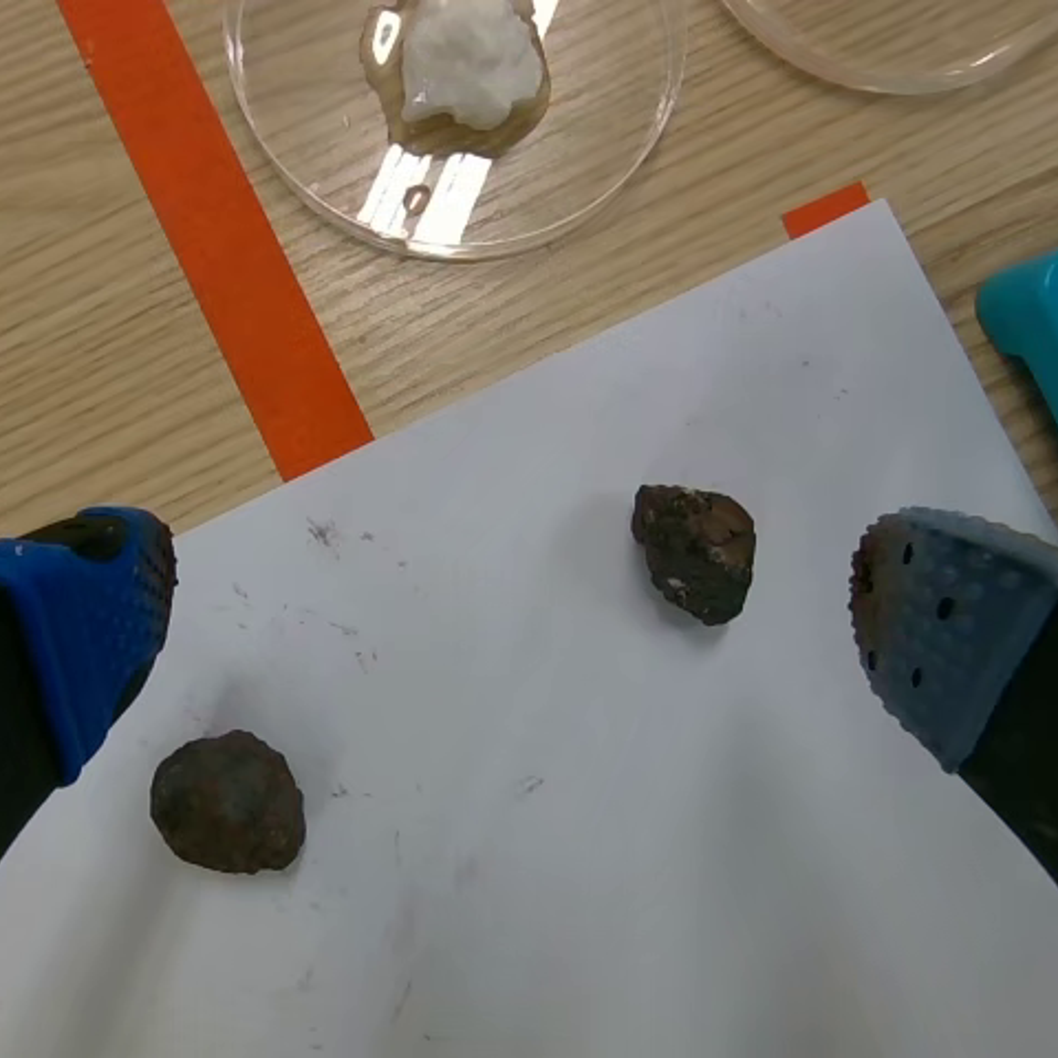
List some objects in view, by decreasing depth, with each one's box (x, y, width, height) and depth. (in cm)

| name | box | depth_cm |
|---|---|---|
| orange tape strip | [782, 181, 89, 57] | 18.1 |
| clear petri dish | [225, 0, 460, 260] | 17.8 |
| orange tape strip | [57, 0, 316, 481] | 17.5 |
| white wet lump | [403, 0, 141, 130] | 16.7 |
| dark brown rock | [630, 485, 126, 141] | 15.3 |
| dark brown rock | [150, 732, 156, 143] | 14.8 |

